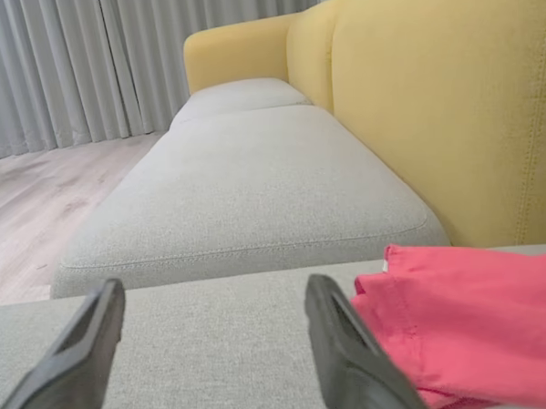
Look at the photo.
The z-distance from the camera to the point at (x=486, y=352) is 20.8 centimeters.
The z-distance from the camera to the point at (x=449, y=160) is 68.4 centimeters.
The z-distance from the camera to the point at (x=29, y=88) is 346.9 centimeters.
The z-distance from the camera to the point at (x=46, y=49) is 339.8 centimeters.
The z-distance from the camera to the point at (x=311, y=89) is 185.1 centimeters.
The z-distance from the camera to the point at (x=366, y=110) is 112.8 centimeters.
